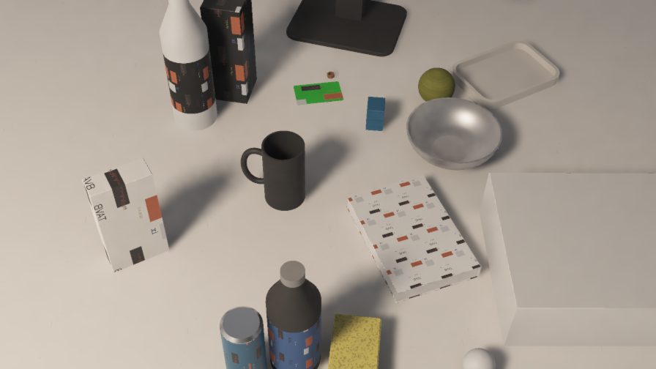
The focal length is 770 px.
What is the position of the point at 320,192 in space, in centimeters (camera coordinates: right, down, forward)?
(-1.3, 1.4, 126.2)

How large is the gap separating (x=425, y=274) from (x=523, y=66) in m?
0.562

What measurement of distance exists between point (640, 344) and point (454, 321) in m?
0.258

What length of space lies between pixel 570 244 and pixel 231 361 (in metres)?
0.492

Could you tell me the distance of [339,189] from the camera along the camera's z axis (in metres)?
1.267

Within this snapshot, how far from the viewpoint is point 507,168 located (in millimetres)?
1305

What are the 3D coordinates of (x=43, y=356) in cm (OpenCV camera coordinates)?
(-38.7, 23.4, 105.3)

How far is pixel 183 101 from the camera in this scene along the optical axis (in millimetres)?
1307

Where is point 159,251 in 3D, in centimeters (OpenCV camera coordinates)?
(-25.5, 10.1, 116.7)

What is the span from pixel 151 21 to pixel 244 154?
52.3 cm

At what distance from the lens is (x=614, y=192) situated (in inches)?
45.06

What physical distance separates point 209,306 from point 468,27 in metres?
0.816

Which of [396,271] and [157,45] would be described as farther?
[157,45]

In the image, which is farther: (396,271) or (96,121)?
(96,121)

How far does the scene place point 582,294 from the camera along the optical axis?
102.1 centimetres

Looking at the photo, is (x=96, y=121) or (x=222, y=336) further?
(x=96, y=121)

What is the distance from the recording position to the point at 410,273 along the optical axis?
112.4 centimetres

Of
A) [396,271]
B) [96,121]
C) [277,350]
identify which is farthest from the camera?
[96,121]

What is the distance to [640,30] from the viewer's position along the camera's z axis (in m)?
1.575

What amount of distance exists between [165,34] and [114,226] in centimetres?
32.9

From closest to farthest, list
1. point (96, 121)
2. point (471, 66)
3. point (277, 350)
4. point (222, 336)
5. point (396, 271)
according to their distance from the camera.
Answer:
point (222, 336), point (277, 350), point (396, 271), point (96, 121), point (471, 66)

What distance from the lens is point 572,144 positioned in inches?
53.04

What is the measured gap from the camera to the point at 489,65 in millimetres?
1486
